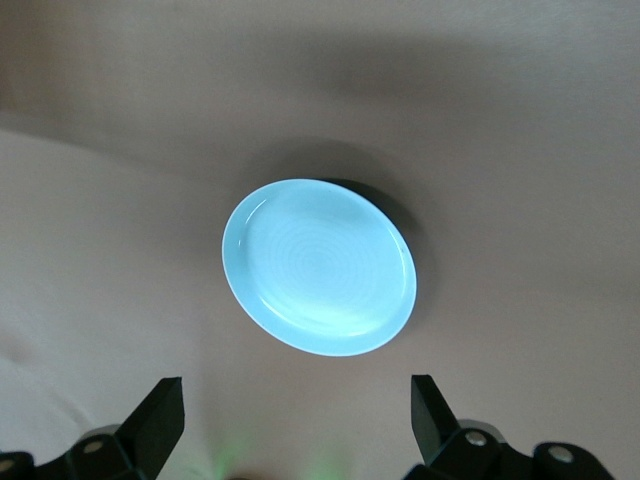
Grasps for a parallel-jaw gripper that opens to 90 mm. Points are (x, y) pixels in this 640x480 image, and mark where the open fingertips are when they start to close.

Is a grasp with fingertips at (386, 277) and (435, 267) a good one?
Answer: Yes

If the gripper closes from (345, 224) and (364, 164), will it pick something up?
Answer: Yes

